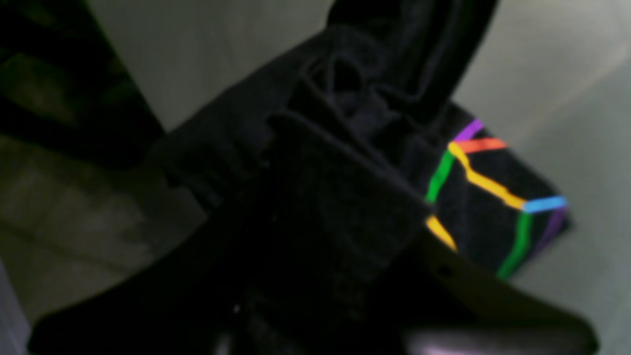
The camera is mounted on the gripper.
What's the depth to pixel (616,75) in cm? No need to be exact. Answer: 19cm
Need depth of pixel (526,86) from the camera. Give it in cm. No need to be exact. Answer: 19cm
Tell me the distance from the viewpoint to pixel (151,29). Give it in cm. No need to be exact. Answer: 20cm
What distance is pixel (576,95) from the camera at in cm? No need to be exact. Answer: 19cm
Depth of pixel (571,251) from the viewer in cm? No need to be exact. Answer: 18cm
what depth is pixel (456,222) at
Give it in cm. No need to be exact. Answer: 16cm
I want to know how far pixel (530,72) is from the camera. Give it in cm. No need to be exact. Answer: 19cm
